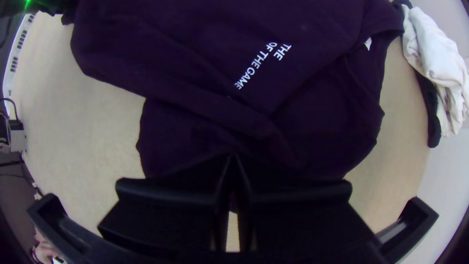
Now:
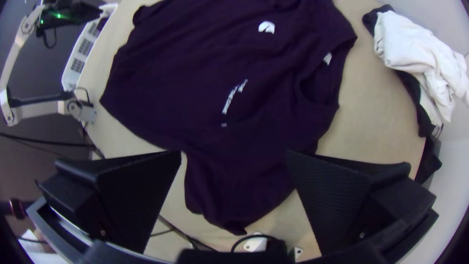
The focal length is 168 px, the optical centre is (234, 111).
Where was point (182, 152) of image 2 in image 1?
hidden
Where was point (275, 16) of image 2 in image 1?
out of view
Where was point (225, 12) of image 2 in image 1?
out of view
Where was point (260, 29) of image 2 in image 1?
out of view
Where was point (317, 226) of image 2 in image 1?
on the gripper
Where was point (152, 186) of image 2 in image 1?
on the gripper
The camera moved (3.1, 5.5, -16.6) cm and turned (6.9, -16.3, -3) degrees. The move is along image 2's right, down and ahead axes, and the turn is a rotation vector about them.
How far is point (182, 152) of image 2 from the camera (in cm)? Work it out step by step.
Same point in image 1: hidden, so can't triangulate
Estimated depth ~ 32.3 cm
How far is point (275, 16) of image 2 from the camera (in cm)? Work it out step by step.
Same point in image 1: out of view, so can't triangulate
Estimated depth ~ 31.8 cm
